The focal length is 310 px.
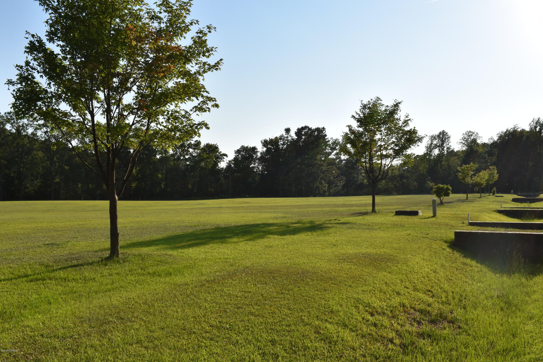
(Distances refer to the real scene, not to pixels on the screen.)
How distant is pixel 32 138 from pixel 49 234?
217 feet

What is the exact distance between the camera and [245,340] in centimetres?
464

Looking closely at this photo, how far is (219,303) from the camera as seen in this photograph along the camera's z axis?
577 centimetres

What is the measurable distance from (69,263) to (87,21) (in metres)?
6.44

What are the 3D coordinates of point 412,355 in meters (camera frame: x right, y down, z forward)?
(2.08, 2.58, 4.62)

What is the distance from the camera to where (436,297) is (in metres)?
6.63

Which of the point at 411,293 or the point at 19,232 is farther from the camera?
the point at 19,232

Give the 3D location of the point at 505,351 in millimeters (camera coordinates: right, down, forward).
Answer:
(3766, 2742, 5016)

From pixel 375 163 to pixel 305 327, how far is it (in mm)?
24542

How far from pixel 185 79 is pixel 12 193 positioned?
79.7 metres

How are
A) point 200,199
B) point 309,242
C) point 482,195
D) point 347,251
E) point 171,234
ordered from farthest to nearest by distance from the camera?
point 200,199
point 482,195
point 171,234
point 309,242
point 347,251

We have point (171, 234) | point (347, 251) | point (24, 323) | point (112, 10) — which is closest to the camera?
point (24, 323)

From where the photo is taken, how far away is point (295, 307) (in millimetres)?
5617

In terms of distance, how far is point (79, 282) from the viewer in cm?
714

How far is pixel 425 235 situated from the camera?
13.0 metres

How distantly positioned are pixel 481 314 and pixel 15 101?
11.3m

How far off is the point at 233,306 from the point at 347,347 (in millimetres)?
2094

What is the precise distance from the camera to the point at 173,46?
28.8 ft

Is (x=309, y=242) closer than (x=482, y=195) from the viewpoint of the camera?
Yes

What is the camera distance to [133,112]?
348 inches

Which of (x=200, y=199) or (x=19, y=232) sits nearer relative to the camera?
(x=19, y=232)

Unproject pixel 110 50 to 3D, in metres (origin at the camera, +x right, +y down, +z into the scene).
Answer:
(-4.14, -3.37, 8.04)

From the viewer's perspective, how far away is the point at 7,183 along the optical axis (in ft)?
218
